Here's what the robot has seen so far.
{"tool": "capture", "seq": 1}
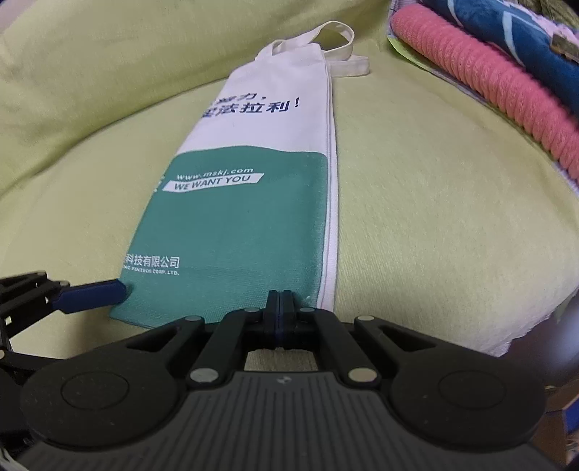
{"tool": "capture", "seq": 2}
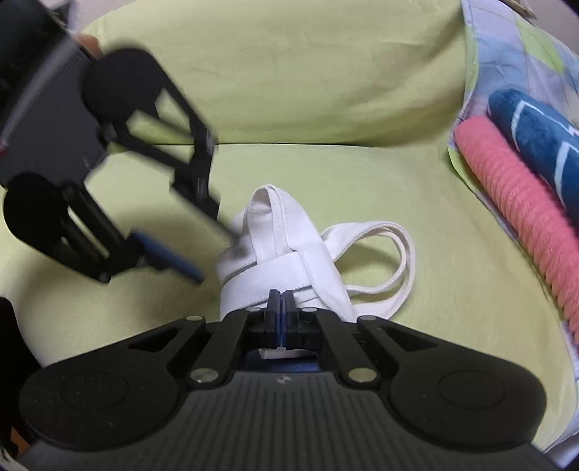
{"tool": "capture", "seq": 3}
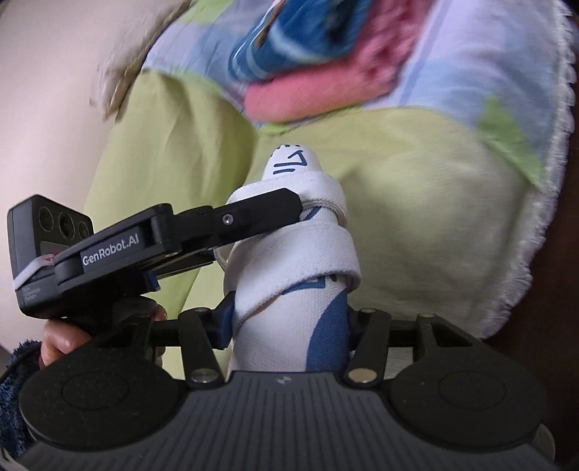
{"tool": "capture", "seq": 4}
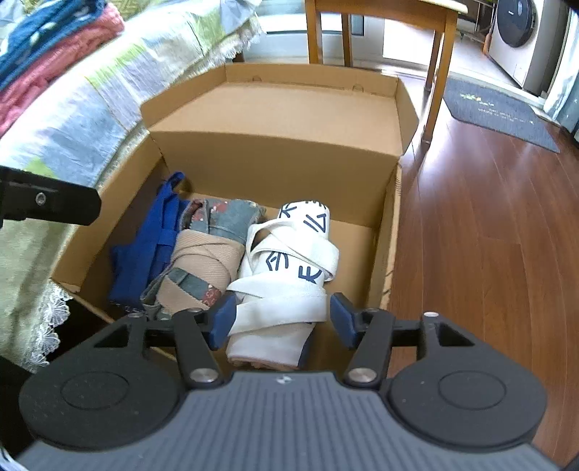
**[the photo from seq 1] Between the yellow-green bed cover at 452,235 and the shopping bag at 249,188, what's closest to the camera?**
the yellow-green bed cover

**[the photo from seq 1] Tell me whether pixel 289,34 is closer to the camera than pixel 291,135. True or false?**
false

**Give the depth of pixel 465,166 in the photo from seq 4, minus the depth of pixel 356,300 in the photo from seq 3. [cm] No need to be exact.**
36 cm

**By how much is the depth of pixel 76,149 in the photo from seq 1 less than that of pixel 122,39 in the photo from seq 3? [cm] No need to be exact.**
10 cm

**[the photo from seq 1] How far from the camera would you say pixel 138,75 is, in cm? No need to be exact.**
around 46 cm

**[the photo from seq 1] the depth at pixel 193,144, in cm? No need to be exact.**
around 27 cm

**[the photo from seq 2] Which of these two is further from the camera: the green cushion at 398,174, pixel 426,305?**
the green cushion at 398,174

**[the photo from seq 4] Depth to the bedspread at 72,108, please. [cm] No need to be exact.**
around 30 cm

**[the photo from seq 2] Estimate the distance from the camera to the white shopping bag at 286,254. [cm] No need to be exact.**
around 15 cm

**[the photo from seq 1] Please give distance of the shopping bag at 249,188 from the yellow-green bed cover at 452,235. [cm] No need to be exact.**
around 16 cm

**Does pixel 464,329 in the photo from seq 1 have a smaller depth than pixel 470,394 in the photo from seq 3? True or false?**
false

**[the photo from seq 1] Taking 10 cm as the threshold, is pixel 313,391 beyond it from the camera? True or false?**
false

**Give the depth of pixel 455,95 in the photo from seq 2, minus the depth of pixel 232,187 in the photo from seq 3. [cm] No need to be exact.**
-31 cm

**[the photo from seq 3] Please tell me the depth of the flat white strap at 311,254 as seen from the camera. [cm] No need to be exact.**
around 11 cm

